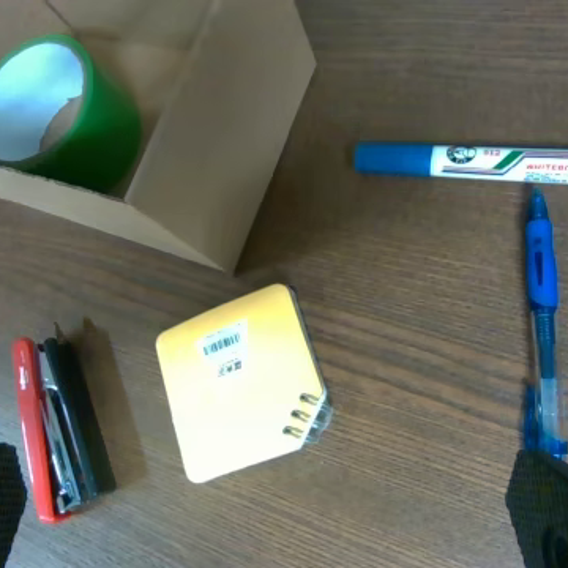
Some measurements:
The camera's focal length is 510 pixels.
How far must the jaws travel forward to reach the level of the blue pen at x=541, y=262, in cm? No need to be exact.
14 centimetres.
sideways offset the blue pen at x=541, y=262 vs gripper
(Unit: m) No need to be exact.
Right: 0.12 metres.
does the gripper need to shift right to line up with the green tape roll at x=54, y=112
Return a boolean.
False
